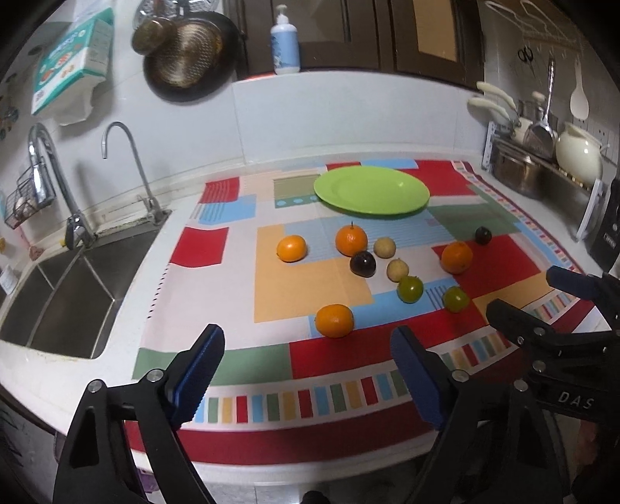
pixel (421, 142) depth value	527 millimeters
lens-to-pixel (479, 340) distance	185 millimeters
pixel (292, 249) to pixel (231, 159) dist	356 millimeters
closer to viewer pixel (331, 275) vs pixel (231, 159)	pixel (331, 275)
larger camera distance pixel (292, 249) or pixel (424, 372)	pixel (292, 249)
pixel (135, 241) range from camera	455 millimeters
